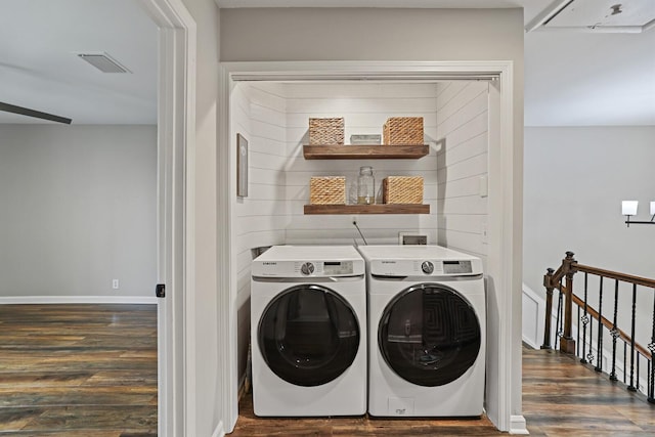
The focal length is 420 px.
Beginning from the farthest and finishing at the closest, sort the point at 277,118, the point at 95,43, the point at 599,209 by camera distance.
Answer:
1. the point at 599,209
2. the point at 277,118
3. the point at 95,43

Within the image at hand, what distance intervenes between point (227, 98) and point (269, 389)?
5.51ft

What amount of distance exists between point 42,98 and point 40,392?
301 cm

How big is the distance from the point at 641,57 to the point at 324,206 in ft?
8.83

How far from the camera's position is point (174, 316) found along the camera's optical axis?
1.75m

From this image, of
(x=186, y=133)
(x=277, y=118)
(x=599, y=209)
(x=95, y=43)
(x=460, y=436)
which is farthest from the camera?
(x=599, y=209)

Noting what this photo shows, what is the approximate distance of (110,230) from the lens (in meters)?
5.57

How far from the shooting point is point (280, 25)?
2.30 metres

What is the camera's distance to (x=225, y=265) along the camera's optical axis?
7.55 ft

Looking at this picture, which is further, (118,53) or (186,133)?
(118,53)

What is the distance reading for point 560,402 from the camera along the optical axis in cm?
269

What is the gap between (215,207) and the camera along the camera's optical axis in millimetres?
2246

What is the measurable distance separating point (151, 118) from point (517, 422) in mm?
4942

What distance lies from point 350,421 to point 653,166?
18.3 feet

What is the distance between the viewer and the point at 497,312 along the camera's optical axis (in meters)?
2.38

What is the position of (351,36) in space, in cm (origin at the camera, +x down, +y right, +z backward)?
(-100, 13, -230)

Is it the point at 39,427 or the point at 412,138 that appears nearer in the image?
the point at 39,427

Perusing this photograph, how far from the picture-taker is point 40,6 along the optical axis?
2311mm

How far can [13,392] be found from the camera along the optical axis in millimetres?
2873

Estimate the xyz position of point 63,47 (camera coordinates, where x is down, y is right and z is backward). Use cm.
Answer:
(-120, -184, -293)

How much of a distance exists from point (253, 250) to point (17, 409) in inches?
69.2

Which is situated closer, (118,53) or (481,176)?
(481,176)

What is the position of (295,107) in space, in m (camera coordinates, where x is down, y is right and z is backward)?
(-0.92, -0.27, -3.49)
